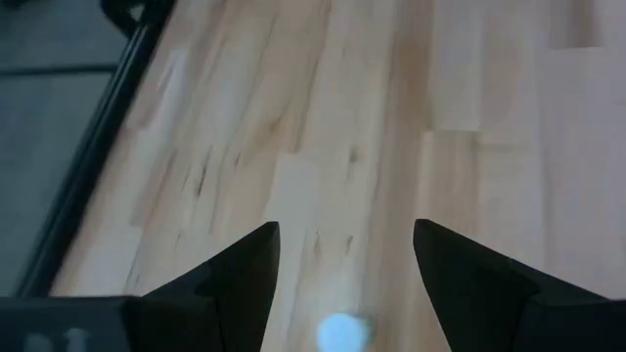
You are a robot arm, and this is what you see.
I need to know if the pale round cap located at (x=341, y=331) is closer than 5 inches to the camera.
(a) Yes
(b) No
b
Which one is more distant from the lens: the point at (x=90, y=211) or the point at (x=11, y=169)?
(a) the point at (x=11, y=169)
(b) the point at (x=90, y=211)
a
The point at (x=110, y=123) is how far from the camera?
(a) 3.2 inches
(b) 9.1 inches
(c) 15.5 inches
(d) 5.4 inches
c
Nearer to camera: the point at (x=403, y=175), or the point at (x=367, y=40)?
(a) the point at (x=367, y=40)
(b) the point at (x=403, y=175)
b
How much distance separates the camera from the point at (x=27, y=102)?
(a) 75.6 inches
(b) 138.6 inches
a
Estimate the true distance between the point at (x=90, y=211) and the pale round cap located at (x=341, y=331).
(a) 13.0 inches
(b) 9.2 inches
a
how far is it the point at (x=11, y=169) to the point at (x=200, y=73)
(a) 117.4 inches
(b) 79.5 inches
b
